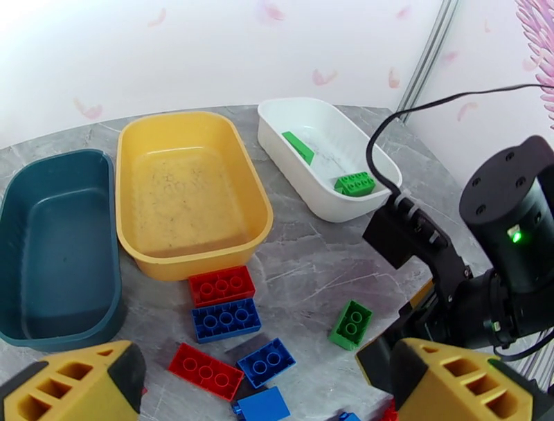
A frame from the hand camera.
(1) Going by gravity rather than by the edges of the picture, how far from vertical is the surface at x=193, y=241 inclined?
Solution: 90°.
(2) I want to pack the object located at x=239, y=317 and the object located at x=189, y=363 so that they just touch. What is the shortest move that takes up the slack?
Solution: 0.9 cm.
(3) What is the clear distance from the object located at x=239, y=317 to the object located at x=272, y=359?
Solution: 1.6 cm.
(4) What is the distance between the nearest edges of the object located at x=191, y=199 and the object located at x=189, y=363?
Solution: 6.6 cm.
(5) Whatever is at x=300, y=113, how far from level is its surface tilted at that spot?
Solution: 80°.
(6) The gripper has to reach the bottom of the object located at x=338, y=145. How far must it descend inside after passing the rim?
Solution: 6.2 cm.
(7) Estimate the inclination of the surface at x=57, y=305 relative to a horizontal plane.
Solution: 1°.
